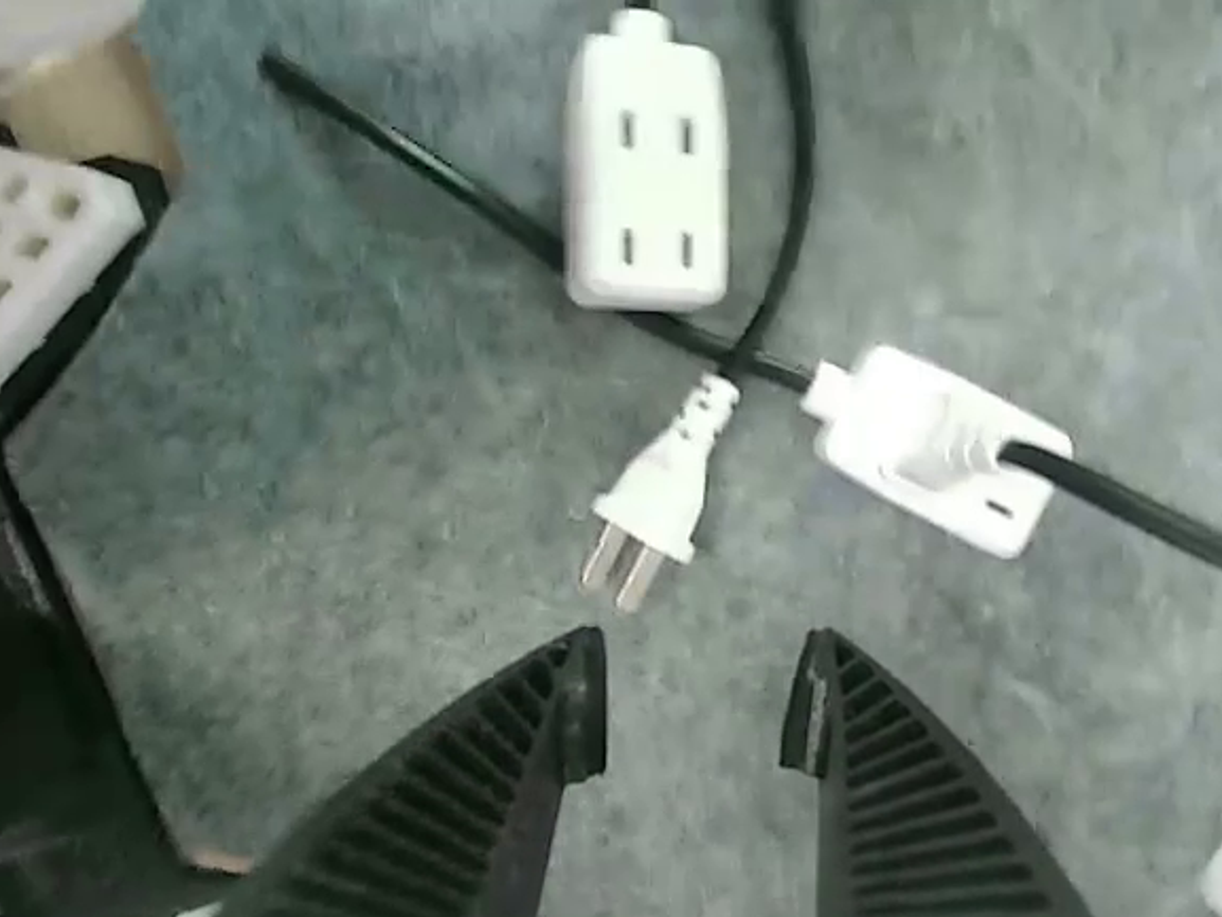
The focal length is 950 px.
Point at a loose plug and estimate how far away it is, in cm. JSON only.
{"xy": [653, 496], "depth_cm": 20.0}
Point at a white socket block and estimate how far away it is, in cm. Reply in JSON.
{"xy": [644, 181], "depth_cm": 18.4}
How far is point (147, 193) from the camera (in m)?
0.19
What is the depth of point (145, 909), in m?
0.21
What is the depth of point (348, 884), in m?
0.09
